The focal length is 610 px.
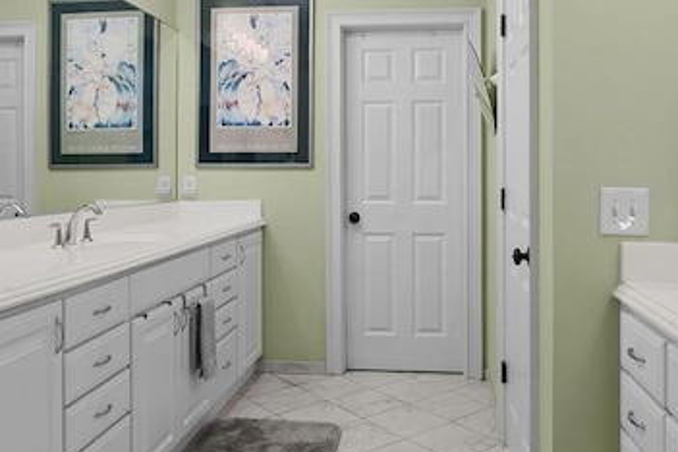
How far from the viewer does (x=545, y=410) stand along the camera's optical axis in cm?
173

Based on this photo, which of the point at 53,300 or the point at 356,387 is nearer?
the point at 53,300

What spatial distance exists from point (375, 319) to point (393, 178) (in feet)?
2.80

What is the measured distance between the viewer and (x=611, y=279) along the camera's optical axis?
5.10ft

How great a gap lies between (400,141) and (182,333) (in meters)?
1.71

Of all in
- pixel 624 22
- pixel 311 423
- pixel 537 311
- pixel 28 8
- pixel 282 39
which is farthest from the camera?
pixel 282 39

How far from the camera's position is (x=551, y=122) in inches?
61.2

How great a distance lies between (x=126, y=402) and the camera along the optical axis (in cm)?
211

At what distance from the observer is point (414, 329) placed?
3.67 m

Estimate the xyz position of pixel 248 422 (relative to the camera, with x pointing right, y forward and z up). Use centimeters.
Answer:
(-42, 300, -92)

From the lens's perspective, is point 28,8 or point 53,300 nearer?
point 53,300

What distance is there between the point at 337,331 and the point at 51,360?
2099 millimetres

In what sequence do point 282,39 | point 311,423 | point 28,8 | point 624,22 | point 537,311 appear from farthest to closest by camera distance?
1. point 282,39
2. point 311,423
3. point 28,8
4. point 537,311
5. point 624,22

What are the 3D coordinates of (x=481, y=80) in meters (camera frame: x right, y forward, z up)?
(0.66, 2.75, 0.68)

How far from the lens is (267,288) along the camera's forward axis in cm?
369

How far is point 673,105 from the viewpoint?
58.7 inches

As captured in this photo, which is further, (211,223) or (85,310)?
(211,223)

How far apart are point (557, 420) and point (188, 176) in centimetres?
262

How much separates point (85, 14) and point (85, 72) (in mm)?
264

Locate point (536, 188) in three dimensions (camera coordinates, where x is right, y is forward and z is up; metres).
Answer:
(0.58, 1.76, 0.11)

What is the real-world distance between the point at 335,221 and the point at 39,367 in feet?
6.84

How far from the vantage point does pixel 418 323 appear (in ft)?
12.0

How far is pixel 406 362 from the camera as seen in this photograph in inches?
146
